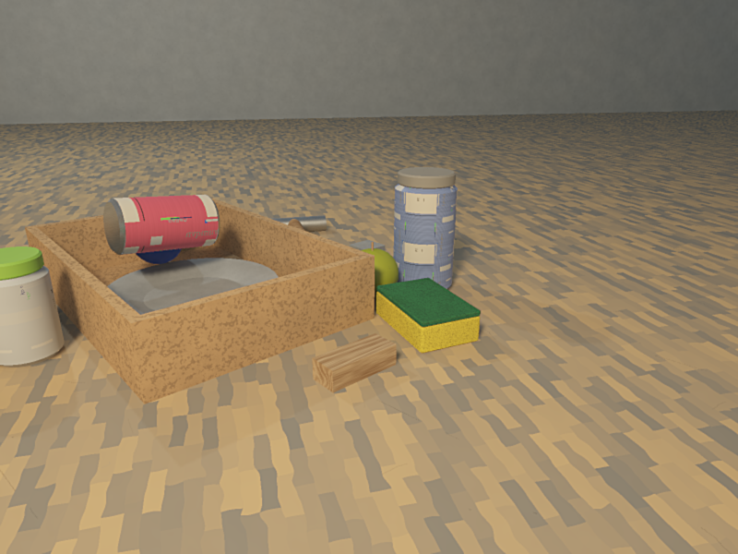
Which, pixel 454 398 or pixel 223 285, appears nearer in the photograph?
pixel 454 398

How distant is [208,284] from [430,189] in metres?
0.305

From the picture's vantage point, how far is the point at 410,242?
2.171 ft

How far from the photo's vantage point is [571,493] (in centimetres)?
36.4

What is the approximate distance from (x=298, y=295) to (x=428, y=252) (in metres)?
0.193

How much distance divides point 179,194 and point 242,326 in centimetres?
83.6

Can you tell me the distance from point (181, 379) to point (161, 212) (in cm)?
24.7

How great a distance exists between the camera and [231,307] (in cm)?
49.1

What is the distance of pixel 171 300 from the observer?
650 millimetres

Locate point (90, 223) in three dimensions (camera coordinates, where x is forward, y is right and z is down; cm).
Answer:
(74.0, -37.7, -7.2)

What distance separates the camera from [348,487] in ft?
1.210

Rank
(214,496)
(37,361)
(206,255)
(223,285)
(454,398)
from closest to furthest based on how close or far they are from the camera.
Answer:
(214,496) → (454,398) → (37,361) → (223,285) → (206,255)

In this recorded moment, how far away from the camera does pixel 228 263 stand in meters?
0.747

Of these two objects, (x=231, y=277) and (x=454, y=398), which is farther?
(x=231, y=277)

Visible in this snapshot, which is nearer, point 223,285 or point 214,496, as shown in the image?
point 214,496

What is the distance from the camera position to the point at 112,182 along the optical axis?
1.374 metres

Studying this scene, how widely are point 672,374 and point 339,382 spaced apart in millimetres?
309

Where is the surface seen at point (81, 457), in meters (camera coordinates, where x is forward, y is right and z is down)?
(0.396, -0.208, 0.131)

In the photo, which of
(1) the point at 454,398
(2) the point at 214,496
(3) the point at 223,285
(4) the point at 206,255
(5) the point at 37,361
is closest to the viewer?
(2) the point at 214,496

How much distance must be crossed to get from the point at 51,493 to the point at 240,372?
7.11 inches

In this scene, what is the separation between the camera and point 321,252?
650mm

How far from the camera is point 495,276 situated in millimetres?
750

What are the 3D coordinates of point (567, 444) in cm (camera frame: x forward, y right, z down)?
(41.2, 15.0, 12.6)
